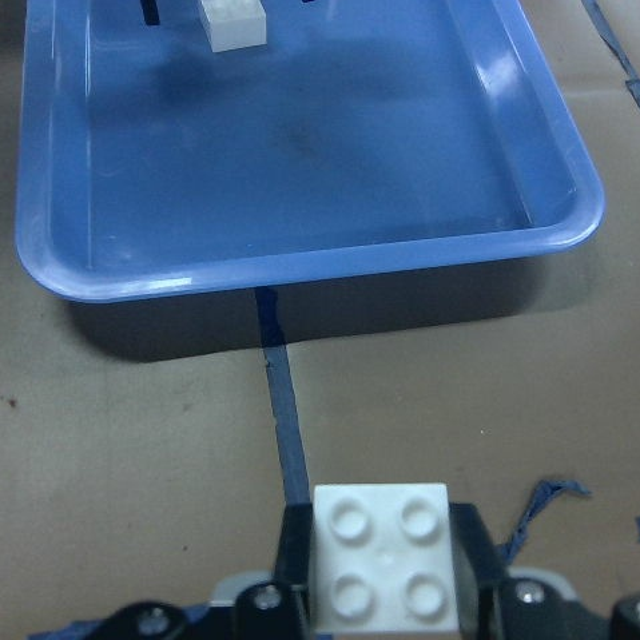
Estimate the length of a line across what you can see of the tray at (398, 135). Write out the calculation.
True size ≈ 26.2 cm
Edge pixels: (20, 150), (585, 150)
Size in the image = 585 − 20 = 565 px
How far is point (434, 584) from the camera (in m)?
0.139
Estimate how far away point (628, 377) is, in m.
0.285
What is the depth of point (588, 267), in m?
0.310
